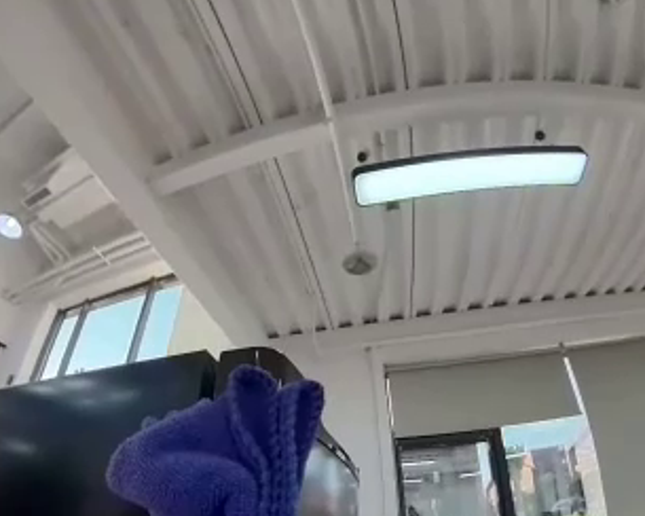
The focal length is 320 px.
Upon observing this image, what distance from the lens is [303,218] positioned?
7.235 ft

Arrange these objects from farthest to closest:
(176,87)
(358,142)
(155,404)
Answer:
(358,142) > (176,87) > (155,404)

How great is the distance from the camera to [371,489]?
6.878 ft

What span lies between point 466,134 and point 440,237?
2.497 feet

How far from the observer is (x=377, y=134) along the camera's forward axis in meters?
1.843

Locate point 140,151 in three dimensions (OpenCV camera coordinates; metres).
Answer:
(-0.967, -0.650, 1.663)

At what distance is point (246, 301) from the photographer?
270.2cm

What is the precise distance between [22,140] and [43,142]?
42.4 centimetres

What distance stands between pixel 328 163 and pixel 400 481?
2413 millimetres

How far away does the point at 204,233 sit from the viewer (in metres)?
2.146

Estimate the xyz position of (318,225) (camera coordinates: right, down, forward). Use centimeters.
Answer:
(-2.6, -22.2, 224.9)

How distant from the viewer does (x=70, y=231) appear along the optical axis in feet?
16.078

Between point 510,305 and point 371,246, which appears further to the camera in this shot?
point 510,305

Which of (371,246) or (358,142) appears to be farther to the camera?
(371,246)

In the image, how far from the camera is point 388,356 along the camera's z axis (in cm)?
292.4

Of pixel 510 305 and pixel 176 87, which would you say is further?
pixel 510 305

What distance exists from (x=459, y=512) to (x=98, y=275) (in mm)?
6228

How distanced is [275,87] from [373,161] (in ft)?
2.194

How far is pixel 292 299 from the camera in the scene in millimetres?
2748

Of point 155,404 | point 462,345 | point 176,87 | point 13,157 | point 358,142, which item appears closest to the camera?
point 155,404

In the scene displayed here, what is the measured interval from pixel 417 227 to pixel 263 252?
1.096 m

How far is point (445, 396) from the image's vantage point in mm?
2699

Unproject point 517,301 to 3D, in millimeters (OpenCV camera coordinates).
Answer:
(1820, 305, 2874)
